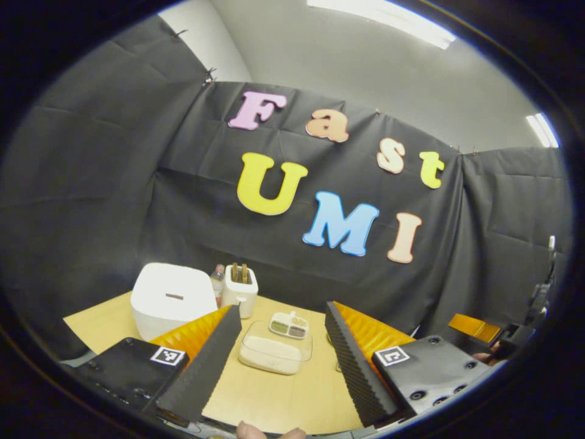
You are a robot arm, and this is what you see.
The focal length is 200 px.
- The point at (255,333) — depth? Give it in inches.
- 24.5 inches.
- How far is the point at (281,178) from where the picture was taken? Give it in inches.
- 36.7 inches.
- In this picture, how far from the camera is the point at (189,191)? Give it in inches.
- 35.9 inches.
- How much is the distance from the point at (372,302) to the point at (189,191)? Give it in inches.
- 45.7 inches.
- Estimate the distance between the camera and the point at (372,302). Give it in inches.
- 34.5 inches.
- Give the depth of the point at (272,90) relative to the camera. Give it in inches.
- 38.3 inches.
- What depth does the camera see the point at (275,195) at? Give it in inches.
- 36.6 inches.
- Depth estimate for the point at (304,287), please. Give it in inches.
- 36.2 inches.
